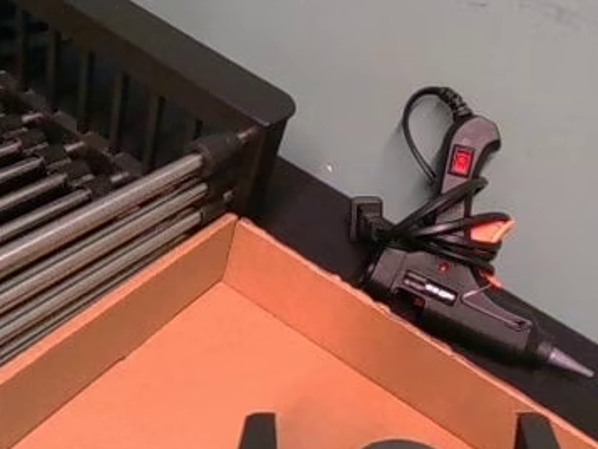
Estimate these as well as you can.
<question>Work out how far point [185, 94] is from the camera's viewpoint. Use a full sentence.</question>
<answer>Point [185, 94] is at a depth of 30.0 cm.</answer>
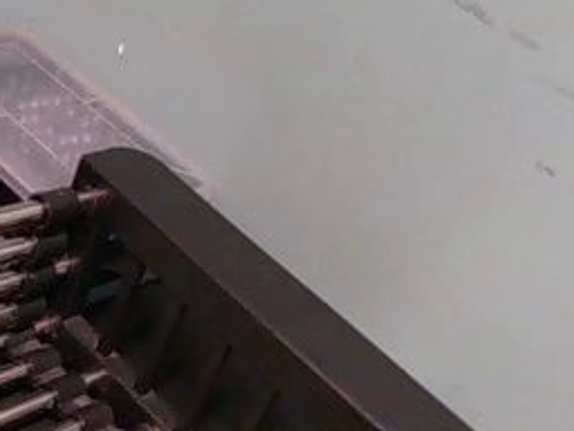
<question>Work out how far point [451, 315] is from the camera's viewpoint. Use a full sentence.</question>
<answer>Point [451, 315] is at a depth of 36.2 cm.</answer>
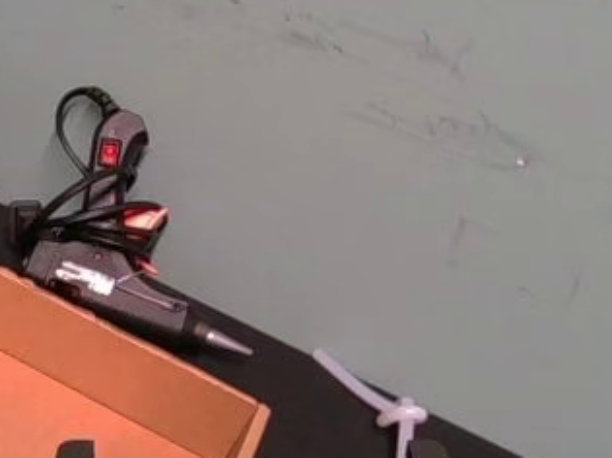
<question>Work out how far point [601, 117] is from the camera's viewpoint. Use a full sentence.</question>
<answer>Point [601, 117] is at a depth of 36.3 cm.</answer>
